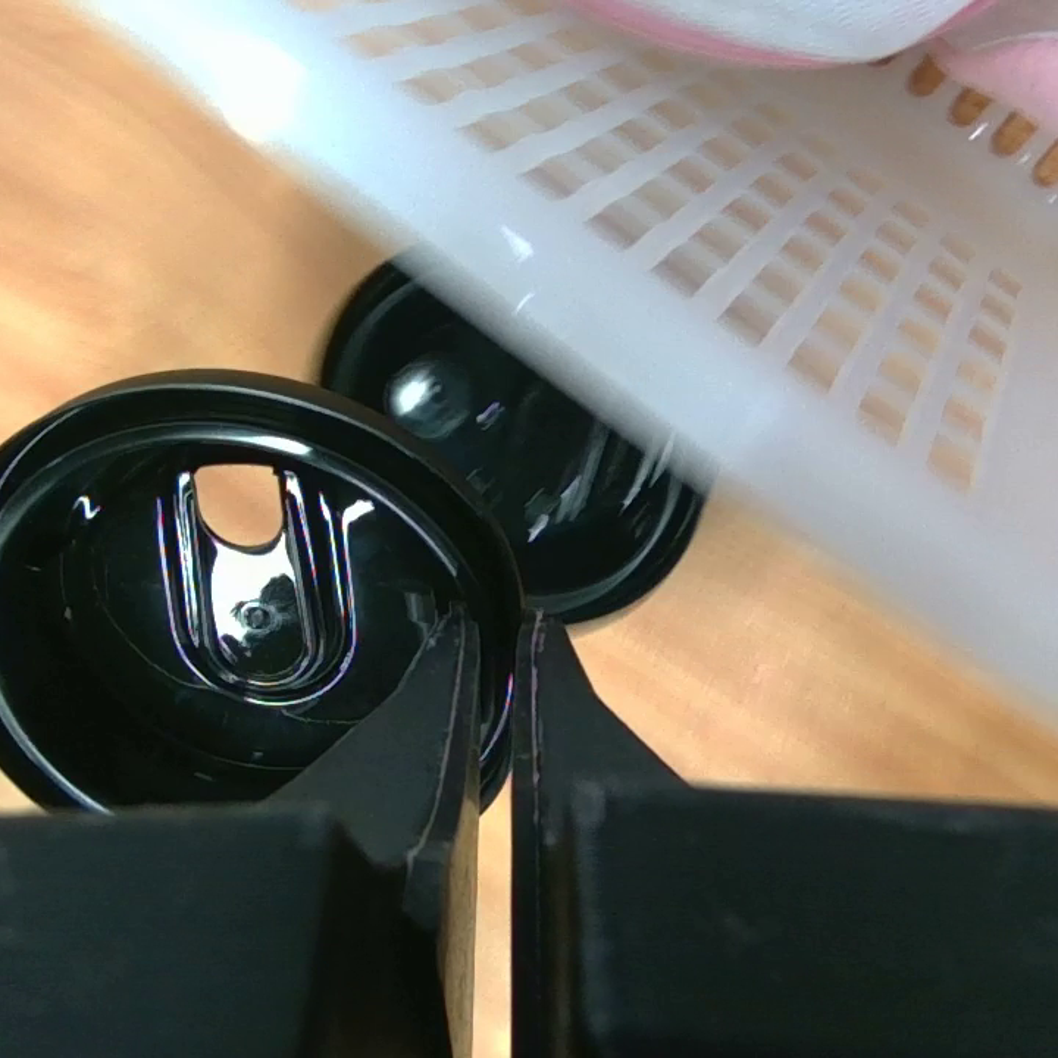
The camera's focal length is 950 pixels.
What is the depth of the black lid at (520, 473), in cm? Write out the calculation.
Actual size: about 9.1 cm
Edge pixels: (330, 341), (665, 575)
Apparent size = sqrt((665 - 330)^2 + (575 - 341)^2) = 409 px
Depth = focal length * actual size / apparent size = 950 * 9.1 / 409 = 21.1 cm
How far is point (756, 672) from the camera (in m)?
0.239
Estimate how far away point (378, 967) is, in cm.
5.2
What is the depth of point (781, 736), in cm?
24.2
